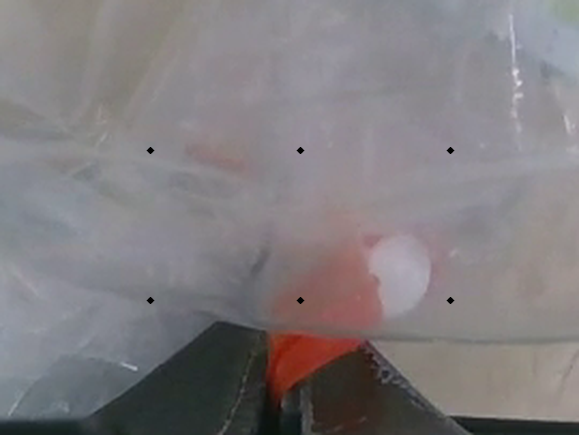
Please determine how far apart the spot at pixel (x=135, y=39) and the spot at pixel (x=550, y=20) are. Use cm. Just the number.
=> 13.9
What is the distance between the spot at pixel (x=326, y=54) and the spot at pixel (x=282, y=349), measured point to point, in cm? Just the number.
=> 13.8
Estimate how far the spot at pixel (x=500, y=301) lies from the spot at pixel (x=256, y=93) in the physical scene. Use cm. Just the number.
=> 13.5
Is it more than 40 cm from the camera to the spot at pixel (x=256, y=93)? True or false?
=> false
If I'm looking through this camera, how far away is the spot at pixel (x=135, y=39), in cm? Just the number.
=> 21.2
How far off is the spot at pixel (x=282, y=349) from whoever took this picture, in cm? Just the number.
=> 10.9
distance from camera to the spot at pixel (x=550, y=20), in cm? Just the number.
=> 26.8
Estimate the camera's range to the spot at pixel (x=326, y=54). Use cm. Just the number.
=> 23.2
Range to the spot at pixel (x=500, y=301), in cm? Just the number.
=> 30.4
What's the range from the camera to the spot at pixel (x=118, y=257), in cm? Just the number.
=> 20.3
